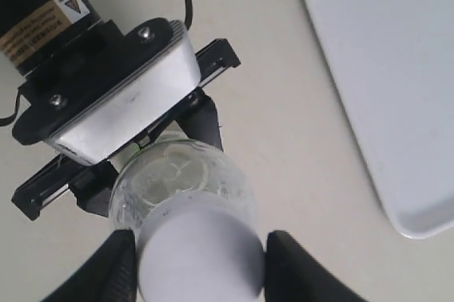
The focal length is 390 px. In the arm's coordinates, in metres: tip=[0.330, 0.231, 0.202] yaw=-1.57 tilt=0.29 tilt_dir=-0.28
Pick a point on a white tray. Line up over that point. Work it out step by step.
White tray: at (384, 26)
Where the gripper would land: (174, 170)
Gap right in the image ~ 0.178 m
Gap up in the image ~ 0.125 m
Image right, in the arm's axes = (cos(yaw), sin(yaw)) = (cos(-1.57), sin(-1.57)) = (0.001, -1.000)
Image up, in the arm's axes = (-sin(yaw), cos(yaw)) = (1.000, 0.001)
Move = gap right * image right + gap up * image up = 0.178 * (0.001, -1.000) + 0.125 * (1.000, 0.001) = (0.125, -0.178) m
Target = tip + move = (0.330, 0.231) + (0.125, -0.178) = (0.455, 0.053) m
Distance to move = sqrt(0.125**2 + (-0.178)**2) = 0.218 m
Lined up before the move (within 0.02 m)? 0.218 >= 0.02, so no
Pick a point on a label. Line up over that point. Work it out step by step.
Label: at (65, 9)
Where the gripper would land: (174, 170)
Gap right in the image ~ -0.061 m
Gap up in the image ~ 0.097 m
Image right, in the arm's axes = (cos(yaw), sin(yaw)) = (cos(-1.57), sin(-1.57)) = (0.001, -1.000)
Image up, in the arm's axes = (-sin(yaw), cos(yaw)) = (1.000, 0.001)
Move = gap right * image right + gap up * image up = -0.061 * (0.001, -1.000) + 0.097 * (1.000, 0.001) = (0.097, 0.061) m
Target = tip + move = (0.330, 0.231) + (0.097, 0.061) = (0.427, 0.292) m
Distance to move = sqrt(0.097**2 + 0.061**2) = 0.115 m
Lined up before the move (within 0.02 m)? 0.115 >= 0.02, so no
